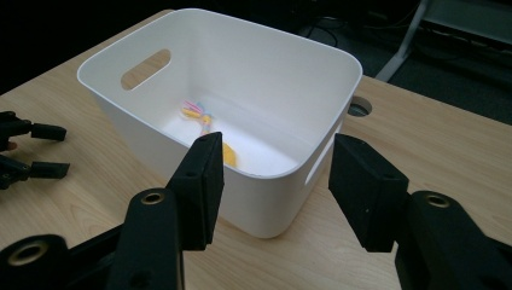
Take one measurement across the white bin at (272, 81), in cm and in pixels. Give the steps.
Actual size ≈ 26.5 cm
Opposite edges: (124, 37), (324, 160)
Size in pixels = √((324 − 124)² + (160 − 37)²) = 235 px
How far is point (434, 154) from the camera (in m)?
0.363
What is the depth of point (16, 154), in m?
0.392
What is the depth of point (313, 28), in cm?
177.7
